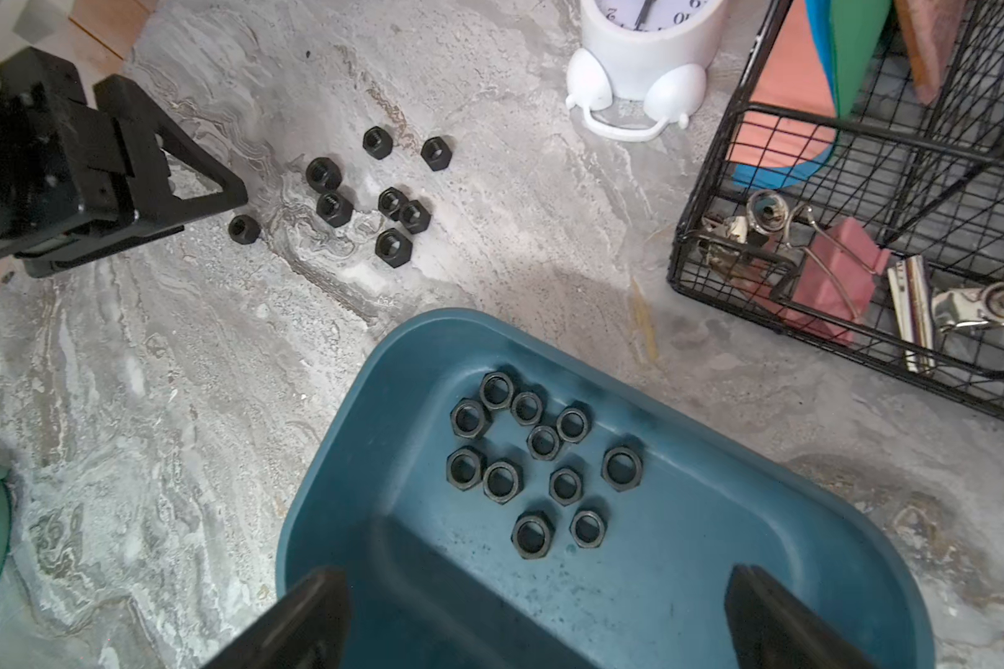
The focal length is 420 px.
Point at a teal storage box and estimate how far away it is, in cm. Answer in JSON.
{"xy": [677, 628], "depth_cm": 20.9}
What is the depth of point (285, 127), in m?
0.323
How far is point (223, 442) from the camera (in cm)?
28.2
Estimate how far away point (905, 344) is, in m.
0.183
